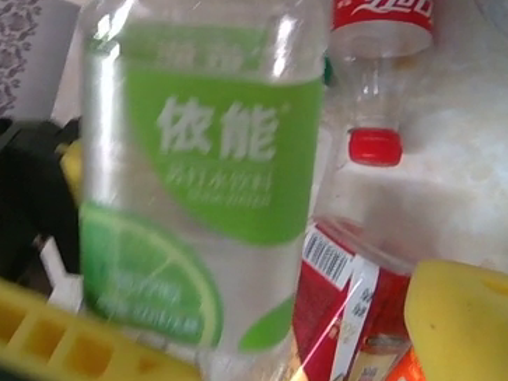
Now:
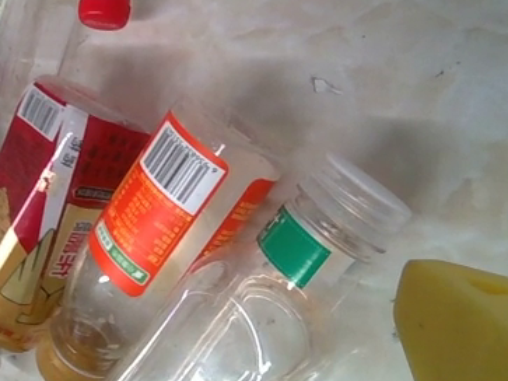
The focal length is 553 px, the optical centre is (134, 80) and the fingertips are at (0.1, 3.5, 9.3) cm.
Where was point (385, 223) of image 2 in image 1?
out of view
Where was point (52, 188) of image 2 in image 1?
[342, 335]
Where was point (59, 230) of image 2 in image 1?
[349, 375]
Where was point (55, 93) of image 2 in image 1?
[338, 238]
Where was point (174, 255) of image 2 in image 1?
out of view
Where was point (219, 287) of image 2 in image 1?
out of view
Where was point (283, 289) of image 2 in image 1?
out of view
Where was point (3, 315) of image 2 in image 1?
out of view
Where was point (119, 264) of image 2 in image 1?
out of view
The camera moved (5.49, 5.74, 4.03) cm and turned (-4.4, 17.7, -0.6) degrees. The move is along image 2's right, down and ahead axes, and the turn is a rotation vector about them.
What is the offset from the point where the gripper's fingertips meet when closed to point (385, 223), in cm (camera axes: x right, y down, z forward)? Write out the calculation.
Match in image 1: out of view, so can't triangulate
Estimated depth ≈ 20.0 cm
Right of the camera = (x − centre x) × depth ÷ focal length = (385 − 134) × 20.0 ÷ 553 = 9.1 cm
Down from the camera = (y − centre y) × depth ÷ focal length = (223 − 80) × 20.0 ÷ 553 = 5.2 cm
Offset = (right, down, depth) − fingertips = (9.1, 5.2, 20.0) − (0.1, 3.5, 9.3) = (9.0, 1.7, 10.7) cm
Would closing now pinch that exact spot? no
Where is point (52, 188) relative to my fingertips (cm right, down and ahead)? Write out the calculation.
Match in image 1: (342, 335)
Lens distortion: small
Corrected for the turn = (342, 335) rotated by (4.4, -17.7, 0.6) degrees = (157, 272)
Parallax in x = 157 − 52 = 105 px
Pixels from centre = 157 − 134 = 23 px
Depth = (focal length × move right − pixels from centre × move ahead) ÷ parallax = (553 × 5.49 − 23 × 4.03) ÷ 105 = (3035.97 − 92.69) ÷ 105 = 2943.28 ÷ 105 = 28.0 cm
Right of the camera = (x − centre x) × depth ÷ focal length = (52 − 134) × 28.0 ÷ 553 = -4.2 cm
Down from the camera = (y − centre y) × depth ÷ focal length = (188 − 80) × 28.0 ÷ 553 = 5.5 cm
Offset = (right, down, depth) − fingertips = (-4.2, 5.5, 28.0) − (0.1, 3.5, 9.3) = (-4.3, 2.0, 18.7) cm
Would closing now pinch that exact spot? no
